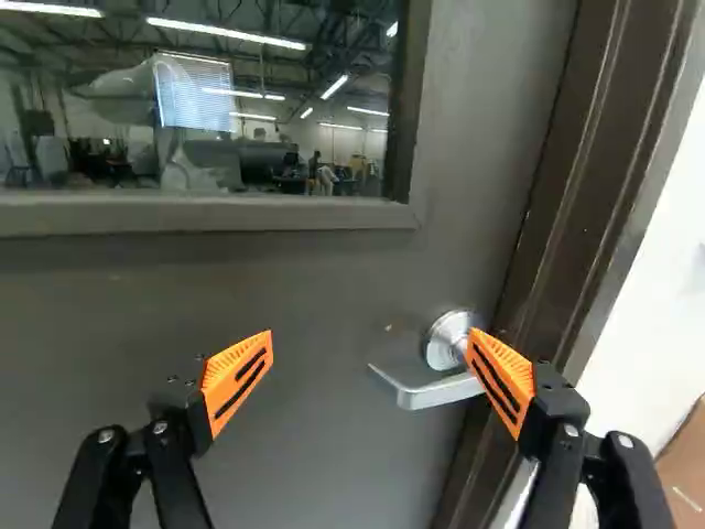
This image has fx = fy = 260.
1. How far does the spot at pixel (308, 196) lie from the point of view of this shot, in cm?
21.4 cm
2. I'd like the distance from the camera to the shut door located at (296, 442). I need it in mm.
299 mm
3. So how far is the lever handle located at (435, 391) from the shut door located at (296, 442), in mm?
173 mm
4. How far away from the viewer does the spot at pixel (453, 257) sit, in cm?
28.5 cm
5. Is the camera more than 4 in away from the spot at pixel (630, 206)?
Yes
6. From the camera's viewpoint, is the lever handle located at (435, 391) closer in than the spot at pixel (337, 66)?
No
